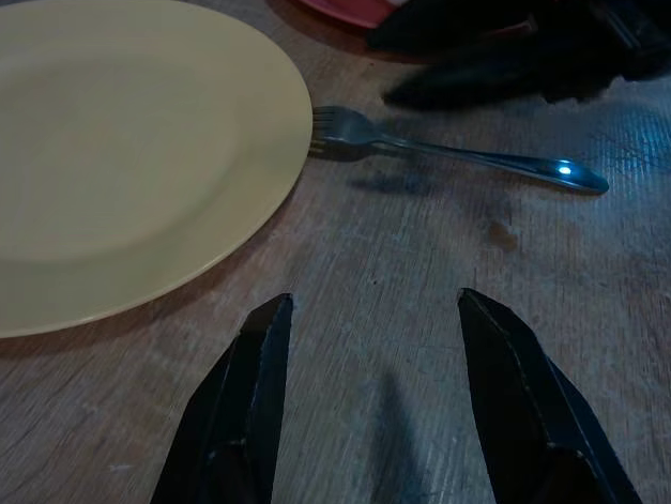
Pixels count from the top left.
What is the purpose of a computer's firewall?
Filtering network traffic to block unauthorised access

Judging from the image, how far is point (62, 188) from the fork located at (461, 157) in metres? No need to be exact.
The distance separating point (62, 188) and the fork located at (461, 157) is roughly 0.18 m.

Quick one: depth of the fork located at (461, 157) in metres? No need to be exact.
The range from the camera to the fork located at (461, 157) is 0.21 m.

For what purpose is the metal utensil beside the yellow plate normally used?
Picking up and eating food

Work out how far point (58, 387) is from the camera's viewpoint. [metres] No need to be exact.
The z-distance from the camera to point (58, 387) is 0.14 m.

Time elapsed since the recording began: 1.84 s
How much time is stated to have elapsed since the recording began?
1.84 s

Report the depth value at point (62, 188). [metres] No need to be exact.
The camera depth at point (62, 188) is 0.18 m.

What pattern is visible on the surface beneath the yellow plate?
The surface displays a streaked wood-grain pattern.

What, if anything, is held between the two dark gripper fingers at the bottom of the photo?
Nothing is held between the two fingers, which are open.

